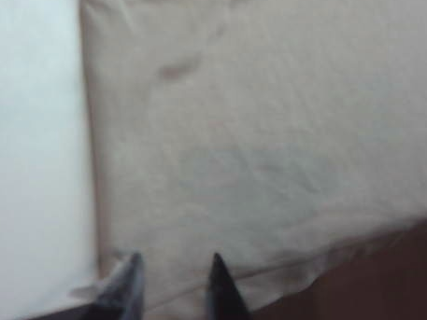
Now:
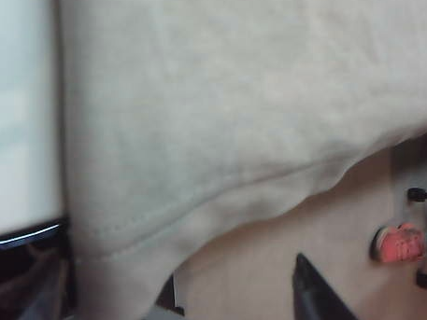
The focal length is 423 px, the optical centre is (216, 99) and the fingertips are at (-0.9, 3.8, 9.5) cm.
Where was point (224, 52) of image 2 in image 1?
[192, 199]
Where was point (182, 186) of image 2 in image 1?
[169, 281]
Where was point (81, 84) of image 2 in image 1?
[107, 225]
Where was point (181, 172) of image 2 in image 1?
[167, 272]
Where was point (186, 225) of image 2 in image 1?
[174, 306]
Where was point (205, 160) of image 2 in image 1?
[182, 264]
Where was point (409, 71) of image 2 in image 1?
[346, 195]
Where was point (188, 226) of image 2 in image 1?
[175, 307]
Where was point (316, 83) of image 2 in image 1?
[263, 211]
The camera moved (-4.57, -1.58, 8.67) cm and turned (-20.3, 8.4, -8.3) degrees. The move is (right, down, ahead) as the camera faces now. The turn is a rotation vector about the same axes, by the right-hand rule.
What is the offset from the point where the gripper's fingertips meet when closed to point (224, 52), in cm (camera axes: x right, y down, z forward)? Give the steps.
Same point in image 1: (192, 199)
Lens distortion: small
Corrected for the turn = (192, 199) rotated by (20.3, -8.4, 8.3) degrees = (126, 39)
Parallax in x = 126 − 224 = -98 px
Pixels from centre = 126 − 216 = -90 px
Depth = (focal length × move right − pixels from centre × move ahead) / parallax = (423 × (-4.57) − (-90) × 8.67) / (-98) = (-1933.11 − (-780.3)) / (-98) = -1152.81 / (-98) = 11.8 cm
Right of the camera = (x − centre x) × depth / focal length = (224 − 216) × 11.8 / 423 = 0.2 cm
Down from the camera = (y − centre y) × depth / focal length = (52 − 99) × 11.8 / 423 = -1.3 cm
Offset = (right, down, depth) − fingertips = (0.2, -1.3, 11.8) − (-0.9, 3.8, 9.5) = (1.1, -5.1, 2.3) cm
Between the fingers? no
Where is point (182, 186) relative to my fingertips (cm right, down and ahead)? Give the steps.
Same point in image 1: (169, 281)
Lens distortion: small
Corrected for the turn = (169, 281) rotated by (20.3, -8.4, 8.3) degrees = (96, 112)
Parallax in x = 96 − 182 = -86 px
Pixels from centre = 96 − 216 = -120 px
Depth = (focal length × move right − pixels from centre × move ahead) / parallax = (423 × (-4.57) − (-120) × 8.67) / (-86) = (-1933.11 − (-1040.4)) / (-86) = -892.71 / (-86) = 10.4 cm
Right of the camera = (x − centre x) × depth / focal length = (182 − 216) × 10.4 / 423 = -0.8 cm
Down from the camera = (y − centre y) × depth / focal length = (186 − 99) × 10.4 / 423 = 2.1 cm
Offset = (right, down, depth) − fingertips = (-0.8, 2.1, 10.4) − (-0.9, 3.8, 9.5) = (0.1, -1.7, 0.9) cm
Between the fingers? no
